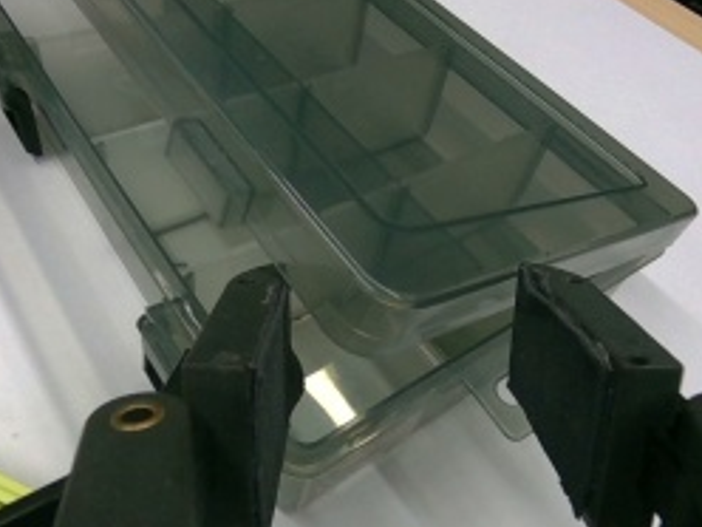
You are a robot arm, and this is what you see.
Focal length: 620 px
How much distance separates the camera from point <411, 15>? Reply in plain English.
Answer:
8.9 in from the camera.
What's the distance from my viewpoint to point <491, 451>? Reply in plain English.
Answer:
Roughly 6.5 in from the viewpoint.
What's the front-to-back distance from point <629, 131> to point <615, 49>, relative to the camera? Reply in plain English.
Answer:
1.9 in.
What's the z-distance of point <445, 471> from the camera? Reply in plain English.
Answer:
Close to 6.2 in.
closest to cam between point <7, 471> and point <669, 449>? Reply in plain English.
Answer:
I'd say point <669, 449>.
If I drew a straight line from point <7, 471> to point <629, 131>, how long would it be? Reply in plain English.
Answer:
Estimated: 10.6 in.
